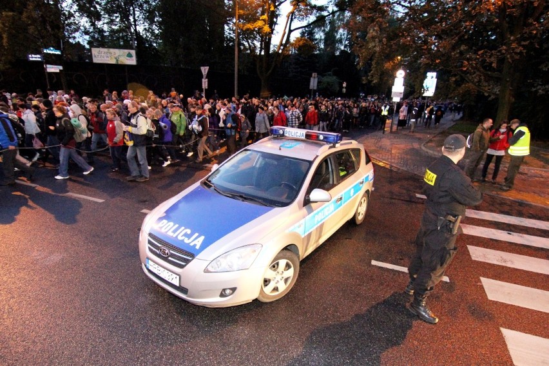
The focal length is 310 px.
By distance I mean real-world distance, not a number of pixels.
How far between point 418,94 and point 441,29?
8473mm

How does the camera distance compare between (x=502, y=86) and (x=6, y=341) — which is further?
(x=502, y=86)

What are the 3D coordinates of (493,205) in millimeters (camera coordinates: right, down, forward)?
(5355, 558, 7469)

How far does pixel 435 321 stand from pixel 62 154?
28.9 ft

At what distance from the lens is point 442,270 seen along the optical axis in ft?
11.5

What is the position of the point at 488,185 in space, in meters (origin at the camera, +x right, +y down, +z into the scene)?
(6.24, 0.08, 8.91)

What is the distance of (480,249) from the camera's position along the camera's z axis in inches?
206

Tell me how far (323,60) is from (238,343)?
50288 millimetres

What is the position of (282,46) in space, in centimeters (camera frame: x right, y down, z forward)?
(69, -1164, 2612)

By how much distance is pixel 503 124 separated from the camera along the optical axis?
27.9 feet

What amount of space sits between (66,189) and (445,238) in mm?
7765

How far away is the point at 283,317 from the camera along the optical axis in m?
3.42

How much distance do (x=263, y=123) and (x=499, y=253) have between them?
29.3ft

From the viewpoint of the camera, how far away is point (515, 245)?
546 centimetres

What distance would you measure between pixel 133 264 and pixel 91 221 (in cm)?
190

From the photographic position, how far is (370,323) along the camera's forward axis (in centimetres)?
340

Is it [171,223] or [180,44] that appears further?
[180,44]

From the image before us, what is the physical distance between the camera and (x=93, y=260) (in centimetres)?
434

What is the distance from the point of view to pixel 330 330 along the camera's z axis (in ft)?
10.7

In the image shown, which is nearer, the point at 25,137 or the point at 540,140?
the point at 25,137

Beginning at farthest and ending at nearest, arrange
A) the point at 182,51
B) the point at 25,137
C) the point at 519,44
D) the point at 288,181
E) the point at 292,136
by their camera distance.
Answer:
the point at 182,51
the point at 519,44
the point at 25,137
the point at 292,136
the point at 288,181

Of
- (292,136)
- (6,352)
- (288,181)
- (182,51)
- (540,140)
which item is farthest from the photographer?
(182,51)

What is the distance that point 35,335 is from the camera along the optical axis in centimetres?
305
